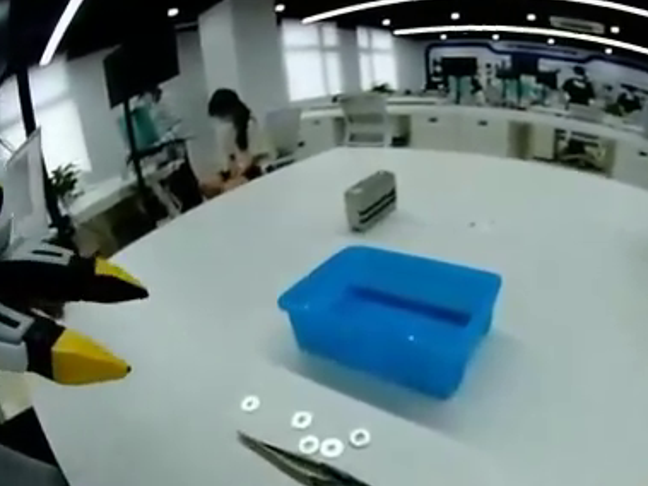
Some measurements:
Between pixel (541,421) and pixel (643,168), which is nearer the lens?
Pixel (541,421) is nearer the lens.

Is it the case that pixel (412,88) lies farther from the camera than pixel (209,339)?
Yes.

Tell me the distance from the viewpoint to pixel (250,113).
Estimated at 2.29 meters.

